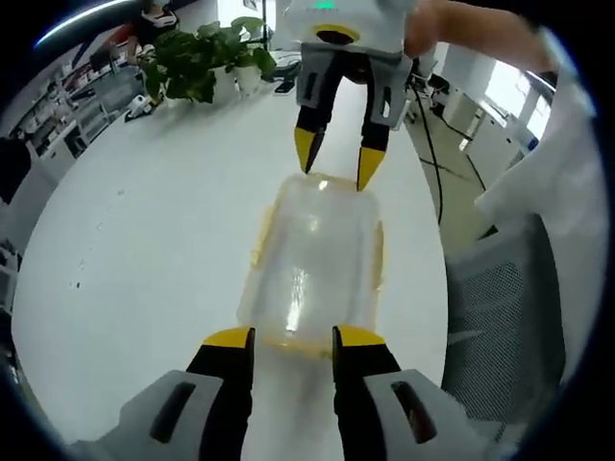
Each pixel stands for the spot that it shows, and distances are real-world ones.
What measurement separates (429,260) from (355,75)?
0.26m

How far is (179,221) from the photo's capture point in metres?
0.27

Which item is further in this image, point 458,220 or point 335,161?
point 458,220

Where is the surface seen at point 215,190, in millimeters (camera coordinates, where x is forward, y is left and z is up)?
(299, 138, 66)

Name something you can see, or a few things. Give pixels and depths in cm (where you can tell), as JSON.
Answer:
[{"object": "mesh chair", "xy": [500, 327]}, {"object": "smooth white table", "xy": [144, 250], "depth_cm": 23.5}, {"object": "clear plastic food container", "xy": [312, 264]}]

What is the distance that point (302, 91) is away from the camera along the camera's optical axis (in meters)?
0.15

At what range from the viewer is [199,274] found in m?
0.23

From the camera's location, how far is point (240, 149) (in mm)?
357

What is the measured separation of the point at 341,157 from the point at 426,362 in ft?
1.17

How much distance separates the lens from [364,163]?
0.540ft

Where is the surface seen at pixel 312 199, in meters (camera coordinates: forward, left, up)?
(0.298, -0.015, 0.049)

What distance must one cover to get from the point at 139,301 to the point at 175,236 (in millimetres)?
108

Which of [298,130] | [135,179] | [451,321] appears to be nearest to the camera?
[298,130]

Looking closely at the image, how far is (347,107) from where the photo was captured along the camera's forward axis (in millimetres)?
491

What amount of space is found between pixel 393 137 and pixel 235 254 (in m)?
0.44

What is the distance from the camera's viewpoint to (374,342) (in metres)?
0.08

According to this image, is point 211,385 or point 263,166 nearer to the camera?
point 211,385

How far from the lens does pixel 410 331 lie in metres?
0.20
